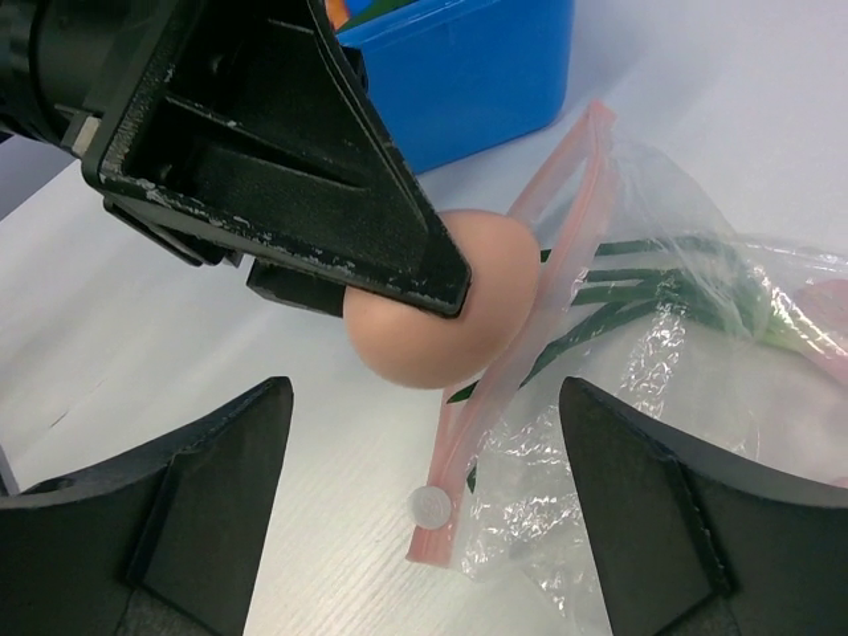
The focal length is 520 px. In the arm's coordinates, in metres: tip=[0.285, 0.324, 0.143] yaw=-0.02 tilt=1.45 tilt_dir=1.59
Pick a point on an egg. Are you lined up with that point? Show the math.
Egg: pixel (414, 347)
Where the gripper would land, going straight down: (423, 391)
Error right in the picture ≈ 0.005 m
Error up in the picture ≈ 0.000 m
Picture right, in the arm's axes = (cos(yaw), sin(yaw)) = (cos(-0.02), sin(-0.02)) = (1.000, -0.020)
Picture up, in the arm's axes = (-sin(yaw), cos(yaw)) = (0.020, 1.000)
Move = error right × picture right + error up × picture up = 0.005 × (1.000, -0.020) + 0.000 × (0.020, 1.000) = (0.005, 0.000) m
New position = tip + move = (0.285, 0.324) + (0.005, 0.000) = (0.290, 0.324) m
Distance to move = √(0.005² + 0.000²) = 0.005 m
Lined up (within 0.02 m)? 0.005 < 0.02, so yes
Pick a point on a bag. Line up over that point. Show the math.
Bag: pixel (710, 327)
Where the gripper would land, going straight down: (423, 391)
Error right in the picture ≈ 0.115 m
Error up in the picture ≈ 0.077 m
Picture right, in the arm's axes = (cos(yaw), sin(yaw)) = (cos(-0.02), sin(-0.02)) = (1.000, -0.020)
Picture up, in the arm's axes = (-sin(yaw), cos(yaw)) = (0.020, 1.000)
Move = error right × picture right + error up × picture up = 0.115 × (1.000, -0.020) + 0.077 × (0.020, 1.000) = (0.117, 0.075) m
New position = tip + move = (0.285, 0.324) + (0.117, 0.075) = (0.402, 0.399) m
Distance to move = √(0.117² + 0.075²) = 0.139 m
Lined up to begin with (within 0.02 m)? 0.139 ≥ 0.02, so no
